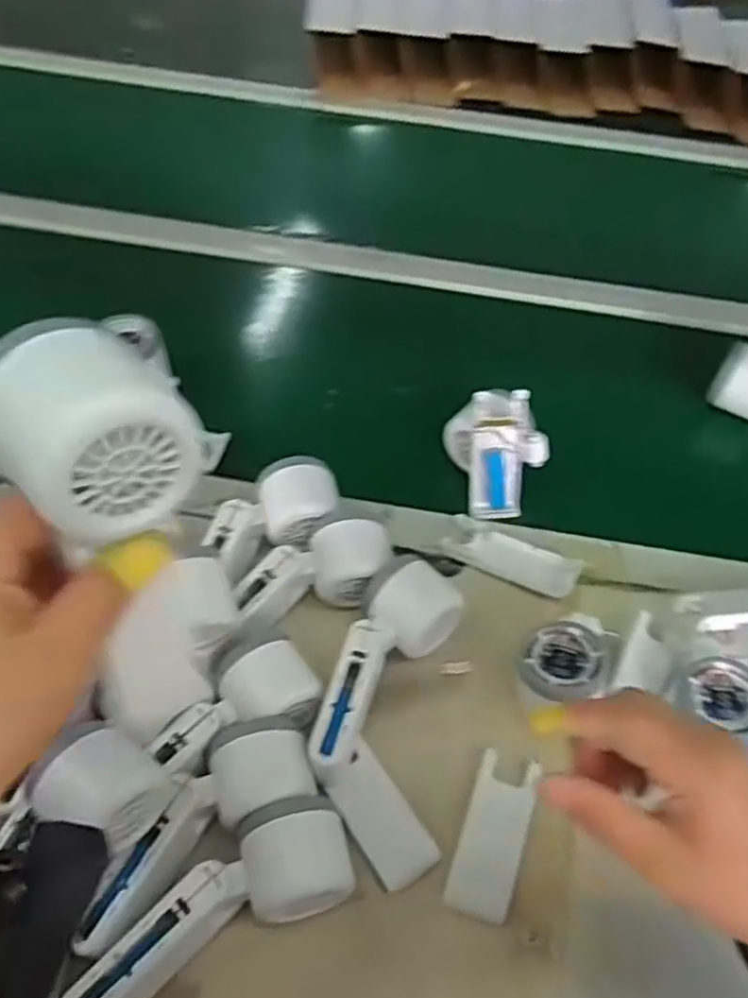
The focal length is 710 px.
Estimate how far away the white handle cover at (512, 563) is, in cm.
56.6
